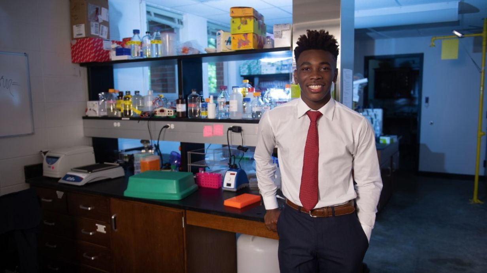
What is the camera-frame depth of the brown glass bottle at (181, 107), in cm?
264.6
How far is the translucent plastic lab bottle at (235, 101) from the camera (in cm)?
245.9
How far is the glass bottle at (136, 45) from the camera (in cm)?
284.4
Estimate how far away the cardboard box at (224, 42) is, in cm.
244.9
